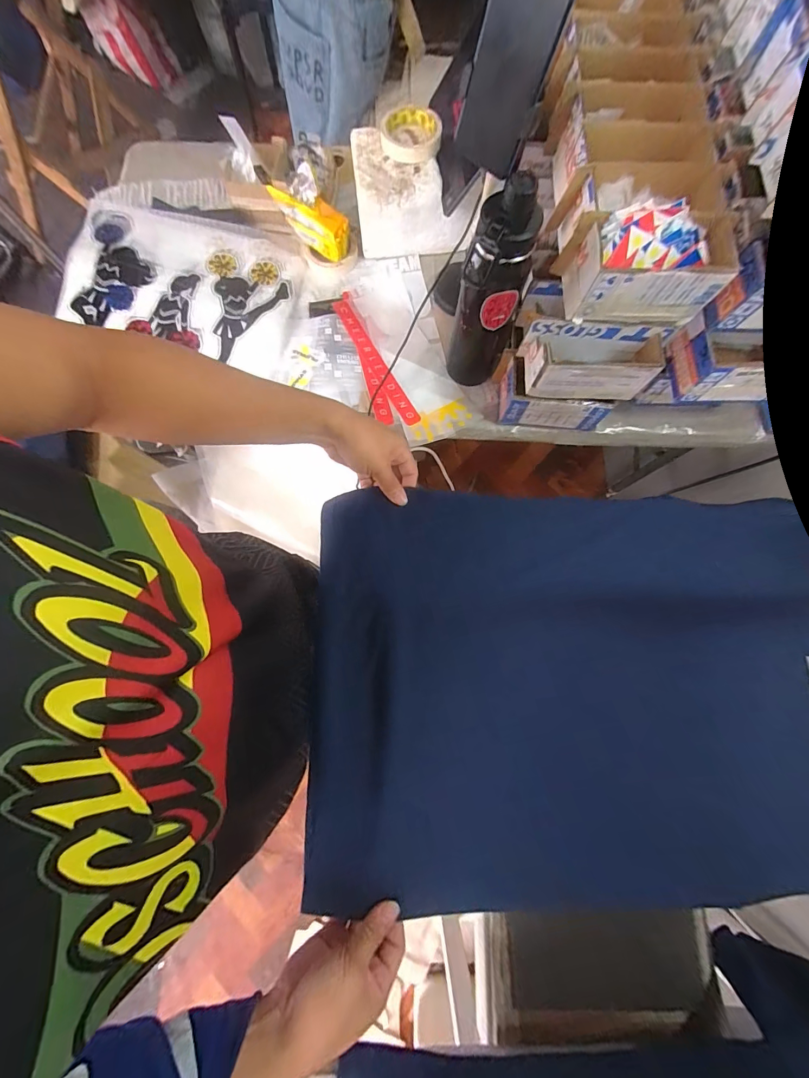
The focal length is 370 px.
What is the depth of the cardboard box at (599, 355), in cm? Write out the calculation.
Edge pixels: (517, 356), (664, 364)
True size ~ 19.8 cm
Size in pixels = sqrt((664 - 517)**2 + (364 - 356)**2) = 147 px
Depth = focal length * true size / size in pixels = 370 * 19.8 / 147 = 49.8 cm
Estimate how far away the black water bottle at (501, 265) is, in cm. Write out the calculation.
Edge pixels: (521, 170), (467, 387)
True size ~ 30.1 cm
Size in pixels = sqrt((521 - 467)**2 + (387 - 170)**2) = 224 px
Depth = focal length * true size / size in pixels = 370 * 30.1 / 224 = 49.7 cm
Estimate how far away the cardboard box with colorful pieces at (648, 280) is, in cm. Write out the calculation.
Edge pixels: (564, 272), (736, 272)
True size ~ 20.2 cm
Size in pixels = 736 - 564 = 172 px
Depth = focal length * true size / size in pixels = 370 * 20.2 / 172 = 43.5 cm
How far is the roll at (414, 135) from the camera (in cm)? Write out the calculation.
Edge pixels: (379, 134), (441, 134)
True size ~ 9.6 cm
Size in pixels = 441 - 379 = 62 px
Depth = focal length * true size / size in pixels = 370 * 9.6 / 62 = 57.3 cm
